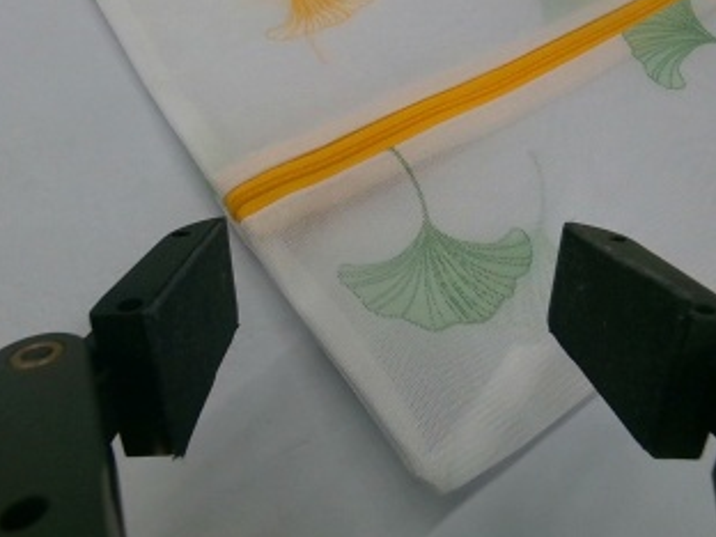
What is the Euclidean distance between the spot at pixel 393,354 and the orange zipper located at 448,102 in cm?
I get 10.4 centimetres.
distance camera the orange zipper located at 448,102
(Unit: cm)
It's 19.5 centimetres away.
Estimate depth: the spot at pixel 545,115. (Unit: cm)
20.1 centimetres, roughly.
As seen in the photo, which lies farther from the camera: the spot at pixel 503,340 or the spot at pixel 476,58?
It's the spot at pixel 476,58.
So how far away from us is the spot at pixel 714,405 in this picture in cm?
7.7 centimetres.
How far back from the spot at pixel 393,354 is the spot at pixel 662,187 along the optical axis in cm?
It's 3.7 centimetres deeper.
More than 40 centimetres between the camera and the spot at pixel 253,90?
no
